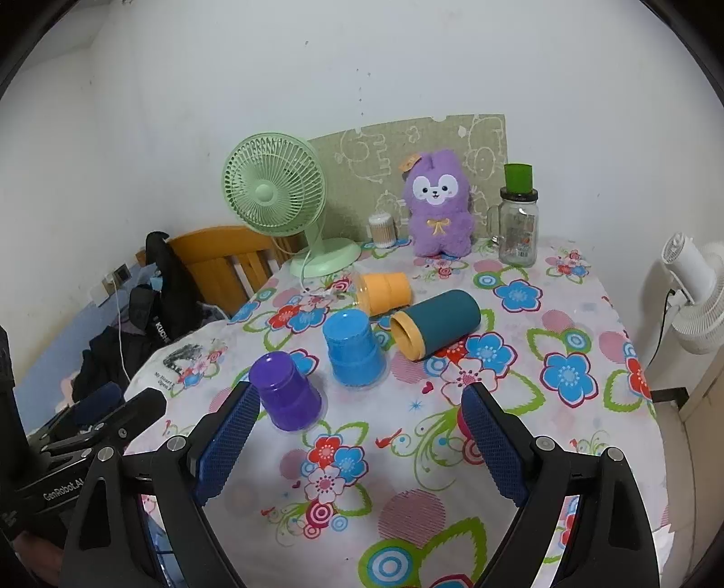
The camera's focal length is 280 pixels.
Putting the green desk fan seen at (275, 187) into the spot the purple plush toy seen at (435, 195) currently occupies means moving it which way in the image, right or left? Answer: right
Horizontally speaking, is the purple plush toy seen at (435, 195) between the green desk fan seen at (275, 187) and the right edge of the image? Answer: yes
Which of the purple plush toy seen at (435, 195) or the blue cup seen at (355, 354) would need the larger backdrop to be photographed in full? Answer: the purple plush toy
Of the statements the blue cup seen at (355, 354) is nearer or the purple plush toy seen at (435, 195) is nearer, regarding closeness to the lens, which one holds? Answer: the blue cup is nearer
